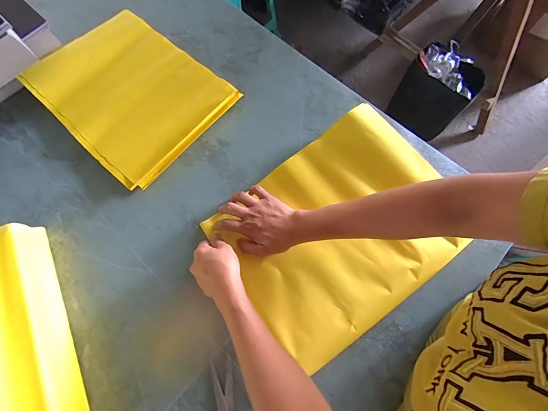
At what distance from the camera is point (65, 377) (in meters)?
0.384

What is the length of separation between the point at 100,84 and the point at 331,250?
0.531 meters

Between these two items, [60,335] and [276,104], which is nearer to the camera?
[60,335]

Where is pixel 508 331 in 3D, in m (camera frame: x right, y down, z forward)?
(0.190, 0.102, 0.222)

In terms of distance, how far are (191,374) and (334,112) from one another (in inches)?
19.71

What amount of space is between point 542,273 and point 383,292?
19.6 cm

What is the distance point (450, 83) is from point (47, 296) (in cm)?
153.4

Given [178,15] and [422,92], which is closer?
[178,15]

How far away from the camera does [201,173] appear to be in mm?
486

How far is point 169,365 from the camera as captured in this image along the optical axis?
15.86 inches

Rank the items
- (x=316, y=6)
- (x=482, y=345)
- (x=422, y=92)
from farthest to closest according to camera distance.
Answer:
(x=316, y=6)
(x=422, y=92)
(x=482, y=345)

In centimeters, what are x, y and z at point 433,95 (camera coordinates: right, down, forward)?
(69.0, -47.9, 118.9)

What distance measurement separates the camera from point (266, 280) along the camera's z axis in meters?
0.417

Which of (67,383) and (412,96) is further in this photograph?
(412,96)

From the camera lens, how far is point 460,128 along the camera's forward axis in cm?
156.4

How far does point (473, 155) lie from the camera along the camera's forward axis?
1.513m

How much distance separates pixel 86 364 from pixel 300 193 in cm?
41.4

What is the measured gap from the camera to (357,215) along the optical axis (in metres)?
0.355

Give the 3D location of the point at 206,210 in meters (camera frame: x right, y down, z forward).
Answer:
(-0.116, 0.008, 0.469)

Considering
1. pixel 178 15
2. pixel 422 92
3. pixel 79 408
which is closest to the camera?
pixel 79 408

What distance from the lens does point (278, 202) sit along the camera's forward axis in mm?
434

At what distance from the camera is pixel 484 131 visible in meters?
1.554

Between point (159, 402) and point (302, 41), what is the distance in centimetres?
193.1
